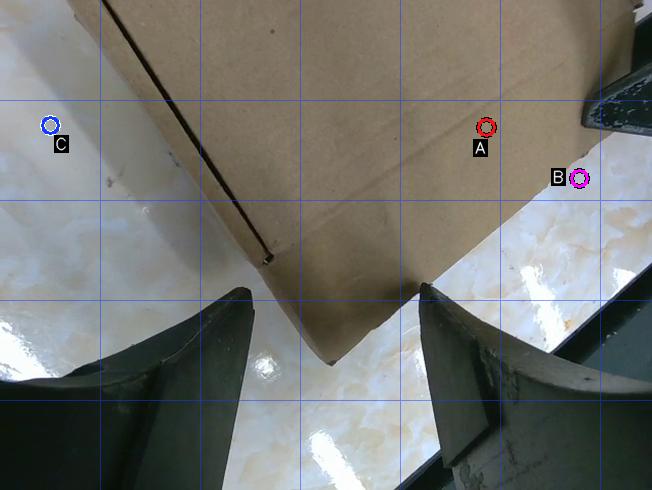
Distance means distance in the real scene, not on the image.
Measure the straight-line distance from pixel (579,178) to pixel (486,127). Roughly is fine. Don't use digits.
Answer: thirteen centimetres
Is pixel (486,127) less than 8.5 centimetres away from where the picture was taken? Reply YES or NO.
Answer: NO
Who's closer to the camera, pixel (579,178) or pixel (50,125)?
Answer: pixel (50,125)
